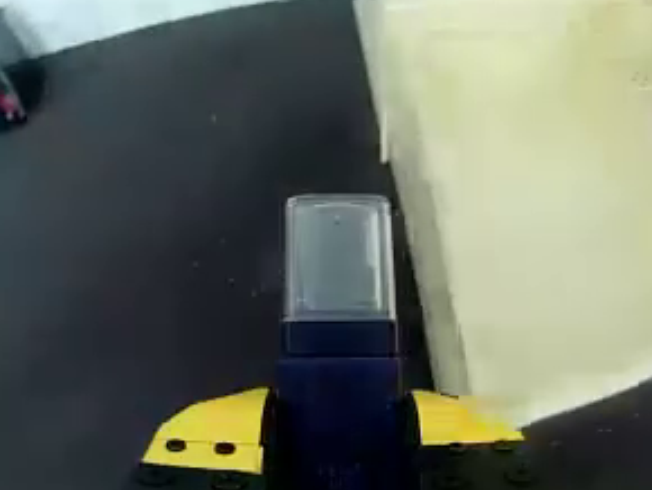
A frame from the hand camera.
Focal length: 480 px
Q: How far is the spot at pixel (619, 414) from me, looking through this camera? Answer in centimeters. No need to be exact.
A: 24
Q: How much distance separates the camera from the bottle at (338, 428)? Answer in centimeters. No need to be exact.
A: 10
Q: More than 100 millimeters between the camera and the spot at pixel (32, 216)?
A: yes
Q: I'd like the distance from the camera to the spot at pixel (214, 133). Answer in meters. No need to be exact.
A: 0.36
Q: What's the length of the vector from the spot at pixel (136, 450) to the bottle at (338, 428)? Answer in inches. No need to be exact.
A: 9
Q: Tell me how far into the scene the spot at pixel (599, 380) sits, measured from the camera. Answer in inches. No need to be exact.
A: 6
